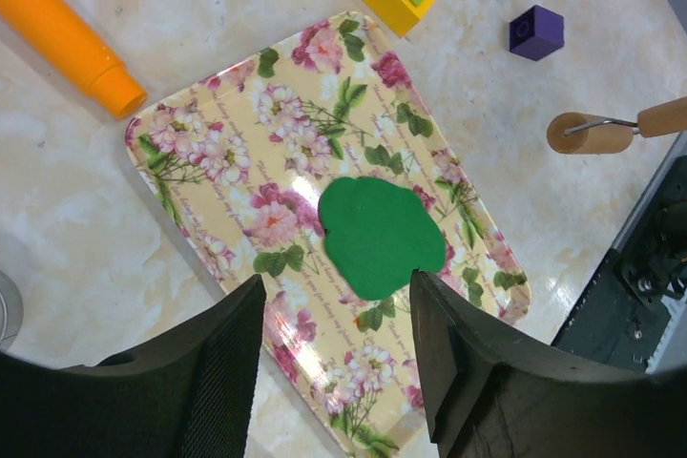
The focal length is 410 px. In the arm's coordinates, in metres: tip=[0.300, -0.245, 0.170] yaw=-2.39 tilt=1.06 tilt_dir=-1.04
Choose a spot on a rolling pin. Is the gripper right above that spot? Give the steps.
Rolling pin: pixel (582, 134)
Spot straight below the gripper: (265, 287)
Error right in the image: about 0.210 m
Error up in the image: about 0.109 m
Image right, in the arm's axes = (cos(yaw), sin(yaw)) = (cos(-2.39), sin(-2.39)) = (-0.731, -0.683)
Image up, in the arm's axes = (-sin(yaw), cos(yaw)) = (0.683, -0.731)
Move = error right * image right + error up * image up = 0.210 * (-0.731, -0.683) + 0.109 * (0.683, -0.731) = (-0.079, -0.223) m
Target = tip + move = (0.300, -0.245) + (-0.079, -0.223) = (0.221, -0.468) m
Length of the move = sqrt((-0.079)^2 + (-0.223)^2) = 0.237 m
Lined up (within 0.02 m)? 0.237 >= 0.02, so no
